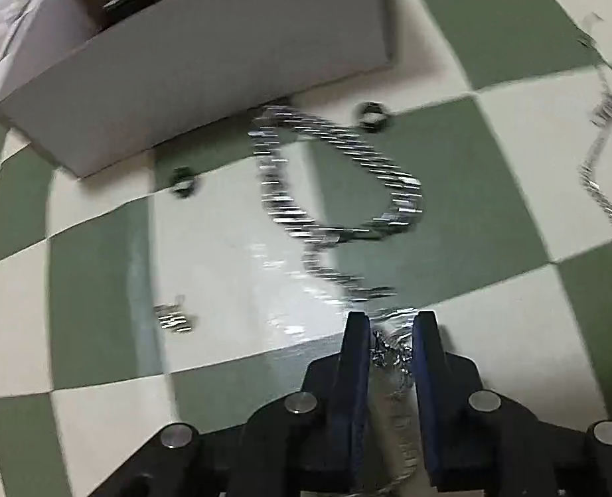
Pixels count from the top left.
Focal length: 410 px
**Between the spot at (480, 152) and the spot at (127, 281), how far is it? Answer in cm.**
15.9 cm

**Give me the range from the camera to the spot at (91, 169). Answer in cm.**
19.4 cm

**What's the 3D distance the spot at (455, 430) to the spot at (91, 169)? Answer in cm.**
20.4 cm

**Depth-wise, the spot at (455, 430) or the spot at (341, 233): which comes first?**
the spot at (455, 430)

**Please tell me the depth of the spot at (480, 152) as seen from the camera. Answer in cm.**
14.6 cm

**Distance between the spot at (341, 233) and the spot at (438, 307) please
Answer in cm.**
4.4 cm

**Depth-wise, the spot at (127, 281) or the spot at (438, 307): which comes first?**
the spot at (438, 307)

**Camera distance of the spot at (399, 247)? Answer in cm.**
14.3 cm

